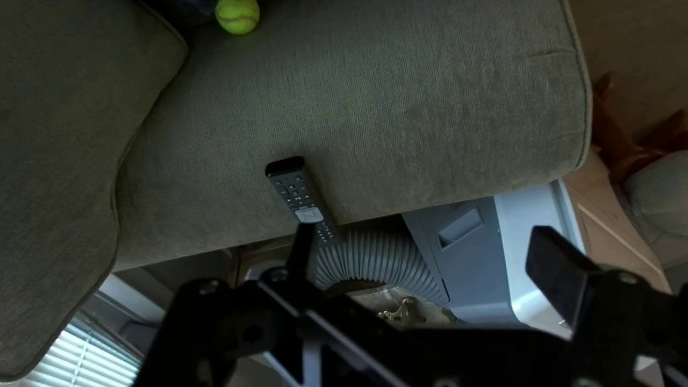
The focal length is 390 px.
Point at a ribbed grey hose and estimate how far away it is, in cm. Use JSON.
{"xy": [378, 256], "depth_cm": 82.9}
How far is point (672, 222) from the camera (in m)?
0.995
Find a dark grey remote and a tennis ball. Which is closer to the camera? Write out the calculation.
Dark grey remote: at (290, 179), depth: about 49.3 cm
Tennis ball: at (233, 19), depth: about 55.9 cm
Comparison: 49.3 < 55.9
Closer: dark grey remote
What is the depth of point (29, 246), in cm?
43.0
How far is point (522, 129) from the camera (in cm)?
49.9
